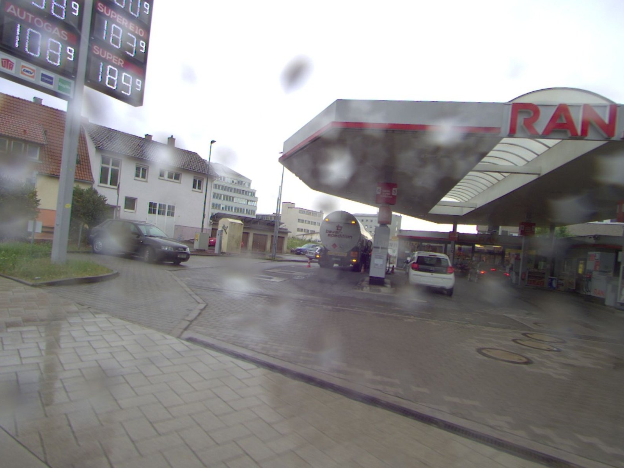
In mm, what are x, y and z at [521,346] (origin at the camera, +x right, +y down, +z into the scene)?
(3797, 1978, 7091)

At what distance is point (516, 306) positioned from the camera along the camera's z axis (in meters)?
13.2

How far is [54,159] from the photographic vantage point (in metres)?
30.0

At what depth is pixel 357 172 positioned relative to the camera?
17468mm

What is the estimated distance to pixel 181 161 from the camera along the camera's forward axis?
128ft

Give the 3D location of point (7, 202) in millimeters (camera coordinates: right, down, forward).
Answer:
(-10308, -1033, 12665)

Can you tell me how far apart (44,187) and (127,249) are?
20.4m

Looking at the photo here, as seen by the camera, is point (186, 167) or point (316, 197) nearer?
point (316, 197)

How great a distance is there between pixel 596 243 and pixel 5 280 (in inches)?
1190

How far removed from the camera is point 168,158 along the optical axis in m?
37.6

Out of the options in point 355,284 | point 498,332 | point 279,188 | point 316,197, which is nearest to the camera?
point 498,332

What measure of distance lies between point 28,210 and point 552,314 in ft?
58.5

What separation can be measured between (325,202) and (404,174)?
6.59 meters

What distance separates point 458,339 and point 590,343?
11.2 ft

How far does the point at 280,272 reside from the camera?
16456 millimetres

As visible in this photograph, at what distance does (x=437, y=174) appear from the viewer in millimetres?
16147

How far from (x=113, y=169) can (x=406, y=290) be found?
28665 mm

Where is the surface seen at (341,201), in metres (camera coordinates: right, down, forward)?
(1.71, -1.77, 22.34)

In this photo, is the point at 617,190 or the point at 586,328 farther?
the point at 617,190

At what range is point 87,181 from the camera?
3096 centimetres

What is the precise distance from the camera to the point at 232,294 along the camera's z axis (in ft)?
29.7

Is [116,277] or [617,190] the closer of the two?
[116,277]

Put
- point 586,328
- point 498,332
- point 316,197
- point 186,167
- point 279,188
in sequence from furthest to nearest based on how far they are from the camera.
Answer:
point 186,167 > point 279,188 > point 316,197 > point 586,328 > point 498,332
